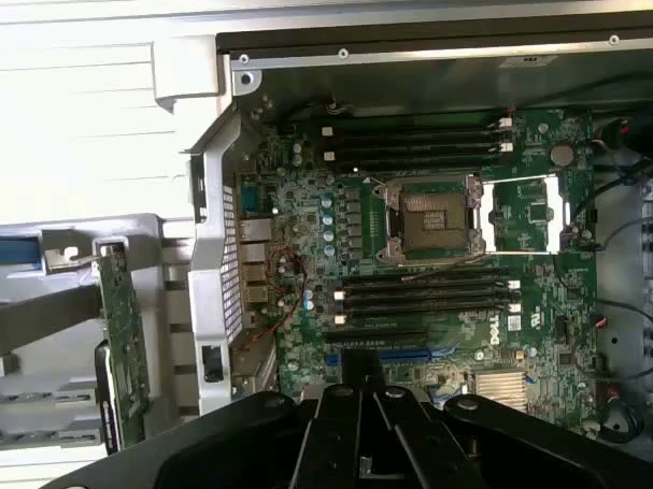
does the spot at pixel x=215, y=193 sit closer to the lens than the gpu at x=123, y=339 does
yes

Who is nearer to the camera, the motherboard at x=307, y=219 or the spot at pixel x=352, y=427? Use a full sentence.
Of the spot at pixel x=352, y=427 and the motherboard at x=307, y=219, the one nearer the lens is the spot at pixel x=352, y=427.

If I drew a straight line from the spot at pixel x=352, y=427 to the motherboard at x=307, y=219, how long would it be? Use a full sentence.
The motherboard at x=307, y=219 lies at a distance from the spot at pixel x=352, y=427 of about 11.0 inches.

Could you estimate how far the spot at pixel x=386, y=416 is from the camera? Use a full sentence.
The distance from the camera to the spot at pixel x=386, y=416 comes out to 4.0 inches.

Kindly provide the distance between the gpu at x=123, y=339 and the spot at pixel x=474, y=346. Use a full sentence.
The estimated distance from the spot at pixel x=474, y=346 to the gpu at x=123, y=339 is 11.5 inches.

